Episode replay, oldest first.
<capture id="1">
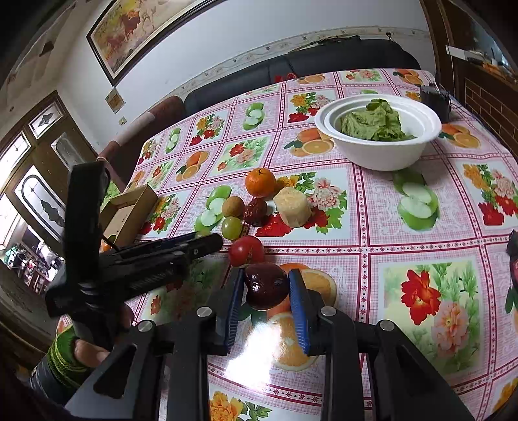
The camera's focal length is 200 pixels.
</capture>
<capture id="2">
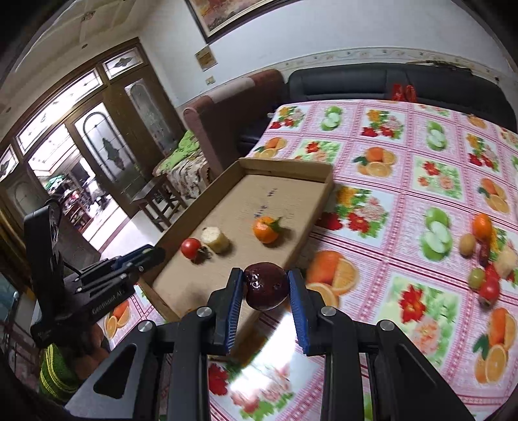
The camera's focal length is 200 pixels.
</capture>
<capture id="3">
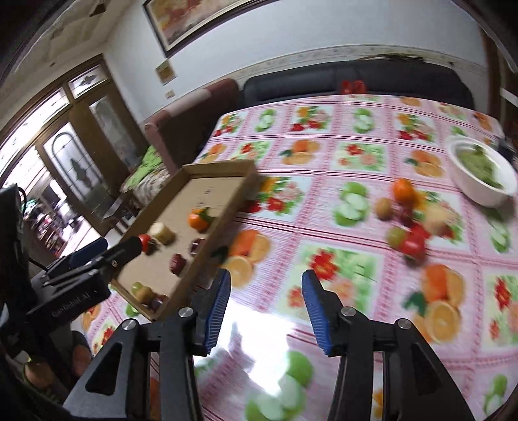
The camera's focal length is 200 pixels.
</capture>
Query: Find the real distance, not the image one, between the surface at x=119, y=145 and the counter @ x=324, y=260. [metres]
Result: 3.455 m
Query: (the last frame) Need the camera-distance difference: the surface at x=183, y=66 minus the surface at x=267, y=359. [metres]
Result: 1.447 m
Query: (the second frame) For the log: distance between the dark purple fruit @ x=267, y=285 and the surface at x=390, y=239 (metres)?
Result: 0.183 m
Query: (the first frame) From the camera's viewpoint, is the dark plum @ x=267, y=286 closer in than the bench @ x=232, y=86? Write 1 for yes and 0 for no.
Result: 1
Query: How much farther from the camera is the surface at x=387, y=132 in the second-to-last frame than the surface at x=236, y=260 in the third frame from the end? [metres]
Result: 0.154 m
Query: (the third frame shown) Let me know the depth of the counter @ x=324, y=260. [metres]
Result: 0.217 m
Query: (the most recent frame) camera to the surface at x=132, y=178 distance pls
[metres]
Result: 2.005 m
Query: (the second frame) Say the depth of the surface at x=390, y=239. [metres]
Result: 0.210 m
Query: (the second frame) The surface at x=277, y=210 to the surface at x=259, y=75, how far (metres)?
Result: 1.614 m
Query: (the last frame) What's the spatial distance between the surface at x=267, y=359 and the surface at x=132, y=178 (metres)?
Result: 2.537 m
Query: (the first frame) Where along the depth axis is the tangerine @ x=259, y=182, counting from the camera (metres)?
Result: 0.224 m
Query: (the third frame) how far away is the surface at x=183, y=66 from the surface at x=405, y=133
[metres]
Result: 2.384 m
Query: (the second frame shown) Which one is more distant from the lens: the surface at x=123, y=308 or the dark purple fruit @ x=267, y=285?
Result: the surface at x=123, y=308
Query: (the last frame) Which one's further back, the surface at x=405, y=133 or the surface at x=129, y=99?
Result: the surface at x=129, y=99
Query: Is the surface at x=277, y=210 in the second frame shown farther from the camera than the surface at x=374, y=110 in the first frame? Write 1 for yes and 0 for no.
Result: 1
